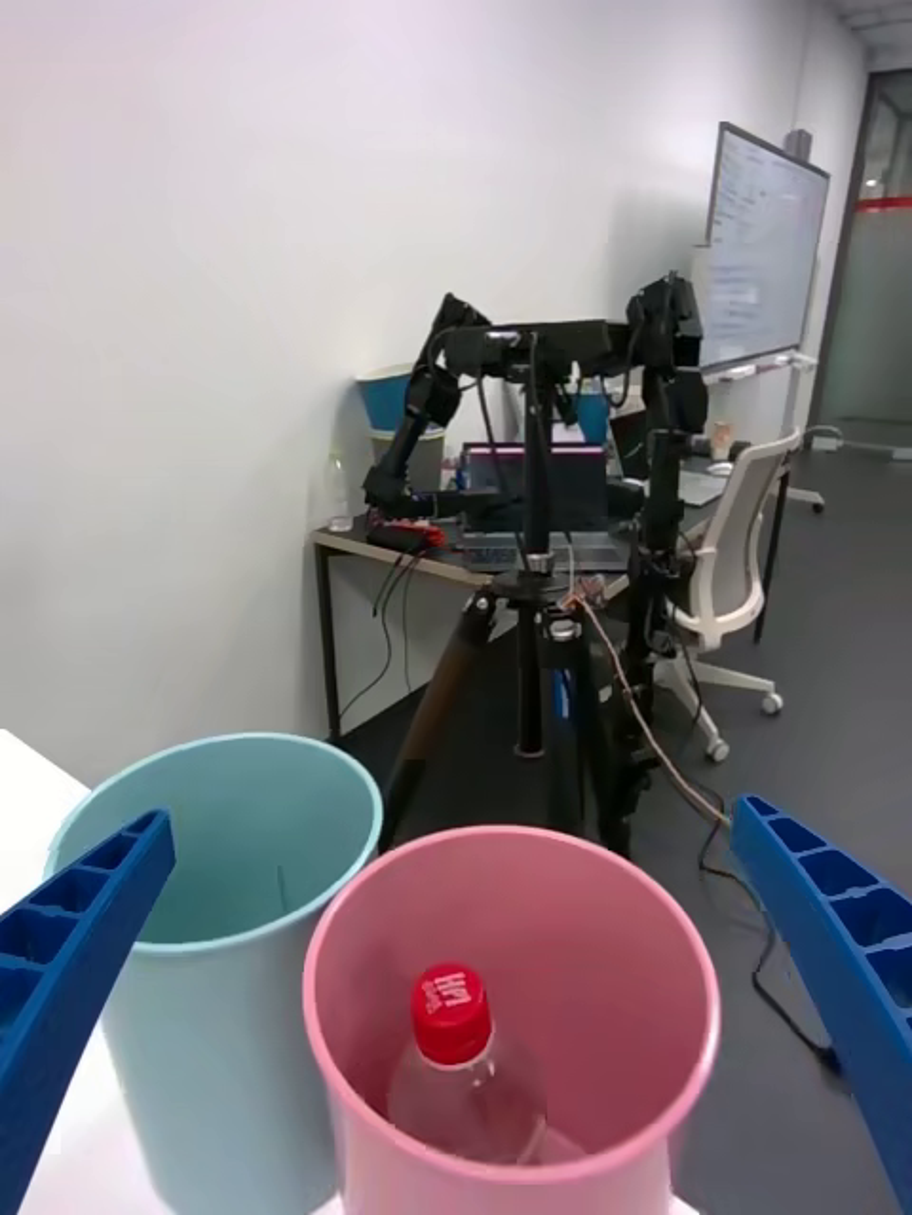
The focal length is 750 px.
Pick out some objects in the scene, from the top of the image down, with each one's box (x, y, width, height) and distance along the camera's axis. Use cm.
- whiteboard: [697, 123, 131, 245], 338.1 cm
- black tripod: [365, 275, 334, 579], 83.0 cm
- light blue plastic bin: [357, 364, 55, 69], 182.5 cm
- white office chair: [656, 431, 144, 332], 220.1 cm
- laptop: [462, 442, 165, 129], 181.3 cm
- clear plastic bottle: [327, 452, 26, 81], 199.6 cm
- light blue plastic bin: [49, 735, 333, 480], 33.1 cm
- pink plastic bin: [304, 826, 416, 389], 36.4 cm

